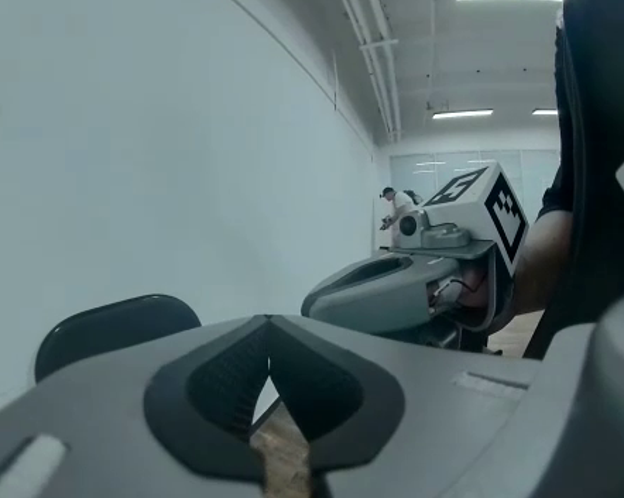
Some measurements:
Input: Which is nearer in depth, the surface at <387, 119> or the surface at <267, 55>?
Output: the surface at <267, 55>
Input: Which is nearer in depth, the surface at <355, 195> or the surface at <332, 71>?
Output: the surface at <332, 71>
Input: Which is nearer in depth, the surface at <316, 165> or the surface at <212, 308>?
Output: the surface at <212, 308>
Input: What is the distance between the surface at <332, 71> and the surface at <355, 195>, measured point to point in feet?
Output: 4.5 ft
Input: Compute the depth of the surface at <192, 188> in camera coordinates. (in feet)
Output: 1.7 ft
